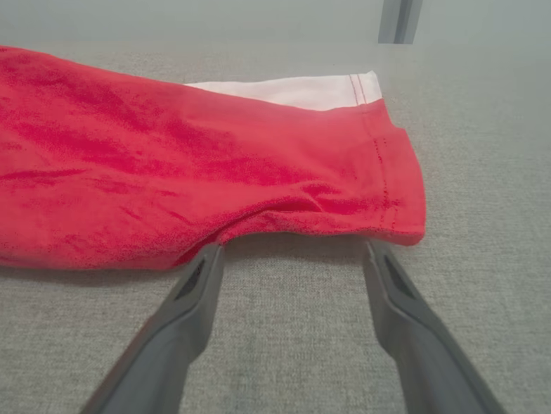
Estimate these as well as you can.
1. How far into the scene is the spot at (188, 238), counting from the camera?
0.135m
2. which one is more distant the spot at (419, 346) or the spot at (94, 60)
The spot at (94, 60)
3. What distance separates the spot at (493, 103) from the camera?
0.254m
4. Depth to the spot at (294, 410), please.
0.112m
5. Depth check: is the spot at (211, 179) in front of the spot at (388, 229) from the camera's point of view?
No
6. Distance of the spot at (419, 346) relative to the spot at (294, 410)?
0.063m
